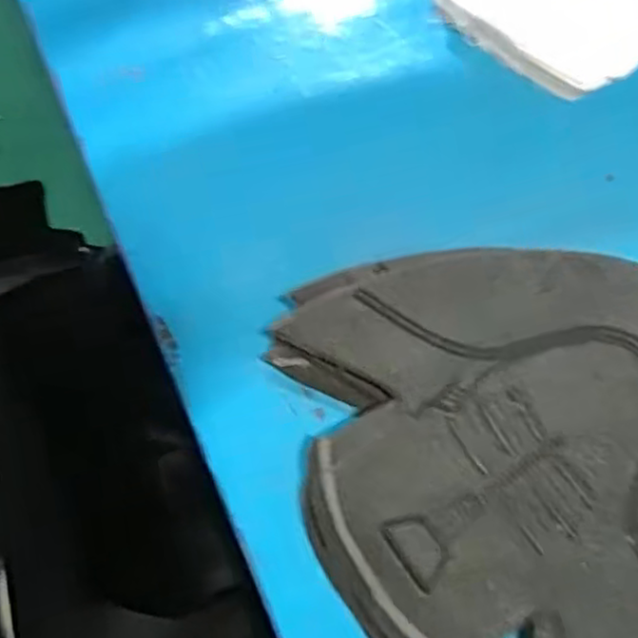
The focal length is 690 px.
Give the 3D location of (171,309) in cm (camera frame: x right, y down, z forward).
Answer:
(-6.3, -0.5, 30.5)

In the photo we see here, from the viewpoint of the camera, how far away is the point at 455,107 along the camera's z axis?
1.029 feet

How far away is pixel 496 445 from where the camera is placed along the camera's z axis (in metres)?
0.26

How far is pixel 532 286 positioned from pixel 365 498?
105mm

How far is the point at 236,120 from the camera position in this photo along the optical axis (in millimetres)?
320

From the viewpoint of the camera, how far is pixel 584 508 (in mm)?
259

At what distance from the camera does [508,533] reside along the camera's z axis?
0.857 feet

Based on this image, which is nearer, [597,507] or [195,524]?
[597,507]

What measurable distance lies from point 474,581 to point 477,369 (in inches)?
3.05

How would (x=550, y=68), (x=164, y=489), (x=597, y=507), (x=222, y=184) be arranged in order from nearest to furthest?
(x=597, y=507) → (x=550, y=68) → (x=222, y=184) → (x=164, y=489)

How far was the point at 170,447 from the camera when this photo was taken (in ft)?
1.22

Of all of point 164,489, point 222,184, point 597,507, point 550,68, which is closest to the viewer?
point 597,507

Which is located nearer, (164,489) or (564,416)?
(564,416)

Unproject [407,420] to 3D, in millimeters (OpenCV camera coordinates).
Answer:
(34, 39, 268)

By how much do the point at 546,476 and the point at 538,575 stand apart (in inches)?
1.41

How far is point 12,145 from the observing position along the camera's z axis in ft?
1.87

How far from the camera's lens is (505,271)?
0.887 feet

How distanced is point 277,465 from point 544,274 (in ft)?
0.44

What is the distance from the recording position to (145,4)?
322 mm

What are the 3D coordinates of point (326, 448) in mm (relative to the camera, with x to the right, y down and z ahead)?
(4, 50, 274)

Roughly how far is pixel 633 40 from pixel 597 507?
0.641ft

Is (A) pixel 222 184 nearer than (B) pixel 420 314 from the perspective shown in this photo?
No
